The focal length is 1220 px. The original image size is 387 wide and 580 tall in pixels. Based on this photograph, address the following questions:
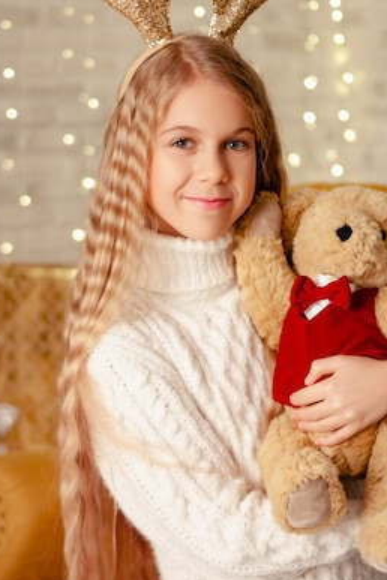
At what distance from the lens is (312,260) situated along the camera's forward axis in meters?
1.54

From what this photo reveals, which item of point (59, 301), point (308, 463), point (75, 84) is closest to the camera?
point (308, 463)

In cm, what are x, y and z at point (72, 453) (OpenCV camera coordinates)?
(-16, 22, 165)

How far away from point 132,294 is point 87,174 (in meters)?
2.01

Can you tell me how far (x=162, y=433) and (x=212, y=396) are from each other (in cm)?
10

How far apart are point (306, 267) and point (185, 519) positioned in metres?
0.35

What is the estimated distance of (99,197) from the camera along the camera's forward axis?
1.65 meters

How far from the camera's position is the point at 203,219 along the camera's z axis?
1566mm

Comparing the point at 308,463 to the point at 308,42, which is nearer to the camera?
the point at 308,463

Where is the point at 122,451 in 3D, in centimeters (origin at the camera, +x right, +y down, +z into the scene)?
(-9, 21, 155)

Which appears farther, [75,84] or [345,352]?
[75,84]

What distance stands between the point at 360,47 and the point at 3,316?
1640 millimetres

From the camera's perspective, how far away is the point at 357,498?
155 centimetres

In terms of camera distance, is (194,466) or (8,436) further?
(8,436)

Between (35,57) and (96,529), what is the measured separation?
1.99 m

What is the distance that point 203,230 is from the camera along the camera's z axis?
157 centimetres

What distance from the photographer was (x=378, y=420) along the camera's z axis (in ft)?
4.96

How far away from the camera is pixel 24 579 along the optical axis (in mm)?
2267

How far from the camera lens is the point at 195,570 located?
1.57m

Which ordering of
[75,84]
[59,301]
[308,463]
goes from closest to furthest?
[308,463], [59,301], [75,84]

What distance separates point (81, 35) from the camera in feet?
11.5

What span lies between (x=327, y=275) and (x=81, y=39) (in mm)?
2166

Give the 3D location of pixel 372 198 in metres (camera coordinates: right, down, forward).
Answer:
(0.23, -0.12, 1.57)
